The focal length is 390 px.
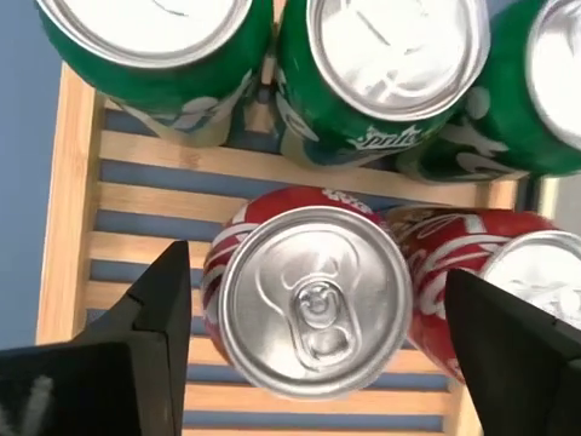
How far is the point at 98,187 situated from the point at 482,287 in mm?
186

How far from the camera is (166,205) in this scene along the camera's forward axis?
20.7cm

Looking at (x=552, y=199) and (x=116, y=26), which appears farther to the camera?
(x=552, y=199)

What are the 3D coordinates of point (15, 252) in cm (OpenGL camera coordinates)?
(-14.1, -1.8, -20.8)

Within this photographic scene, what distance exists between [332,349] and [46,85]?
204 mm

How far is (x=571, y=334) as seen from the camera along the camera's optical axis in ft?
0.216

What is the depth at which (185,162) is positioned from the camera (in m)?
0.209

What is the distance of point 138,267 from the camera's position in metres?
0.208

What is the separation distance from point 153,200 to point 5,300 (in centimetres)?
9.1

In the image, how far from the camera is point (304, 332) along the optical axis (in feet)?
0.305

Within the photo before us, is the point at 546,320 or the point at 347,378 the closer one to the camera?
the point at 546,320

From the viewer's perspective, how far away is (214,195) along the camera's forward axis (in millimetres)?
212

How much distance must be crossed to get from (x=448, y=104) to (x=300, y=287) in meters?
0.058

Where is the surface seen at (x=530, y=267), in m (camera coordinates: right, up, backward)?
(0.064, -0.013, -0.101)

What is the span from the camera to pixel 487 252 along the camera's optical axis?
104 mm

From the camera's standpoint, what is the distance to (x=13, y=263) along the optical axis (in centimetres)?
20.8

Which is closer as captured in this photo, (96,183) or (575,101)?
(575,101)
